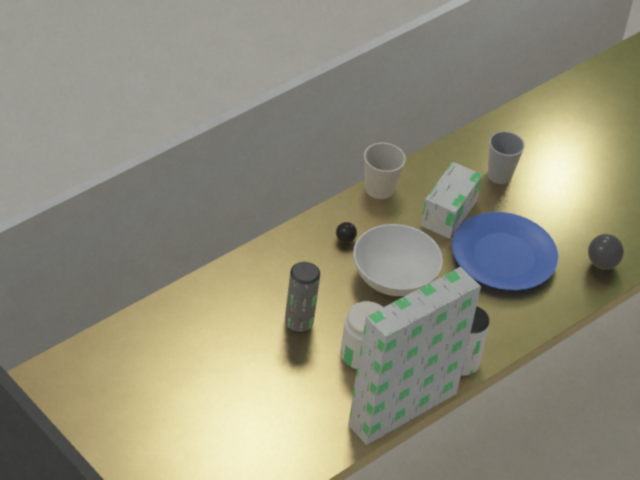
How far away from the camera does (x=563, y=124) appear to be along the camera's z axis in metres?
3.908

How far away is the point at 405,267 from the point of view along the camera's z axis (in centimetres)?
358.9

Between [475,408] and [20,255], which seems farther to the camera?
[475,408]

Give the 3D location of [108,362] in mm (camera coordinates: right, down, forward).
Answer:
(-365, 212, 3373)

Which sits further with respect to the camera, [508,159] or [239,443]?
[508,159]

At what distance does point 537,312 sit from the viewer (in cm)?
354.8

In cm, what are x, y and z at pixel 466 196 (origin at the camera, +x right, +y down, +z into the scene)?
(27.3, -8.1, 363.6)

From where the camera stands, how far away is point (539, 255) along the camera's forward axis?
3638 mm

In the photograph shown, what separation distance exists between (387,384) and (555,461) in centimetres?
107.8

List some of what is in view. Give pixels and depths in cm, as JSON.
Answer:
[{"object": "plate", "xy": [505, 250], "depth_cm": 364.4}]

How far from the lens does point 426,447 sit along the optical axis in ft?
13.699

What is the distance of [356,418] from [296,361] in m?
0.183

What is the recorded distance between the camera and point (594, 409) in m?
4.293

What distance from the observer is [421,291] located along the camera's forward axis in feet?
10.416

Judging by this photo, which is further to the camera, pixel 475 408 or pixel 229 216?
pixel 475 408

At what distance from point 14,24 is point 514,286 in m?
1.935

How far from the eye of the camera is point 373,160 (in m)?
3.713

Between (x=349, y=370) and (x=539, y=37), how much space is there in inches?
46.36
